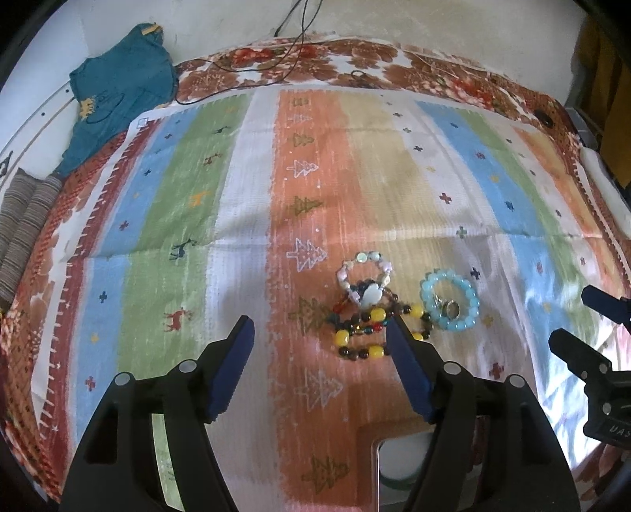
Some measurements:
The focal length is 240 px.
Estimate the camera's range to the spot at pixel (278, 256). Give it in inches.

9.9 inches

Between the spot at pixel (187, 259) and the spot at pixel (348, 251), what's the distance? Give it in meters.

0.179 meters

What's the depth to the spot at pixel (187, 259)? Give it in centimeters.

24.3 centimeters

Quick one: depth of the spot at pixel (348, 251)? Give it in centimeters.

25.7 centimeters

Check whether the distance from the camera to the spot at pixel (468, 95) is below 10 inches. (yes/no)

no

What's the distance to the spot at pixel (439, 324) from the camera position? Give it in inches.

8.6 inches

